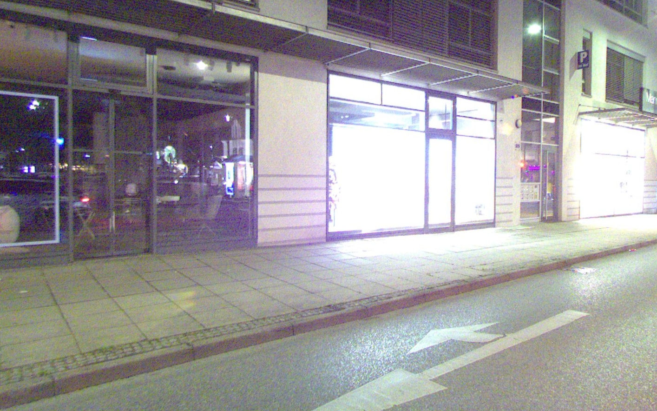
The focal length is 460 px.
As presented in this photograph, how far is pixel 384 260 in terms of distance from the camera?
7866 mm

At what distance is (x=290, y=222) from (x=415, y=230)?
3539mm

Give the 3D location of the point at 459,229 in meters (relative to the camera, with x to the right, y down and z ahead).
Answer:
(3.54, 0.62, 12.28)

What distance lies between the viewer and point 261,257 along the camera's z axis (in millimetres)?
7677

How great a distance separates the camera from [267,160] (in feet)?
29.0

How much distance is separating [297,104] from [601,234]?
28.3 feet

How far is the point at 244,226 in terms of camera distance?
9988 mm

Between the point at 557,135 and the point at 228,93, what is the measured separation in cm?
1113

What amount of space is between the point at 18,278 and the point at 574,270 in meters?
8.25

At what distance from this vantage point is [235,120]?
11.6m

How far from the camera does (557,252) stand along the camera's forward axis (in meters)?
8.76

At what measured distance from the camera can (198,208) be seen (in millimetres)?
9243

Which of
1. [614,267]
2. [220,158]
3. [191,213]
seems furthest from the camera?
[220,158]

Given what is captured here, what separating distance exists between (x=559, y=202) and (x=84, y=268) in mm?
14494

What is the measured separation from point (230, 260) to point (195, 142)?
23.4 ft

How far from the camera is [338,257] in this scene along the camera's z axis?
7987mm

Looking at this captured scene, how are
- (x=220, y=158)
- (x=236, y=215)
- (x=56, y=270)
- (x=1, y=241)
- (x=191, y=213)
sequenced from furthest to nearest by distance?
(x=220, y=158) → (x=236, y=215) → (x=191, y=213) → (x=1, y=241) → (x=56, y=270)

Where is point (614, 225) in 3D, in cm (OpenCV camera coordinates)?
(900, 60, 1413)

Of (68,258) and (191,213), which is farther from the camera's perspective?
(191,213)

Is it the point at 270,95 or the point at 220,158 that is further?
the point at 220,158

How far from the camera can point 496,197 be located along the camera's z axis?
13227mm

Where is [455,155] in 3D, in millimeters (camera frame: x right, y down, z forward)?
(3374, -1269, 12051)

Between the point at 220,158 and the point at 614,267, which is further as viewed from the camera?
the point at 220,158
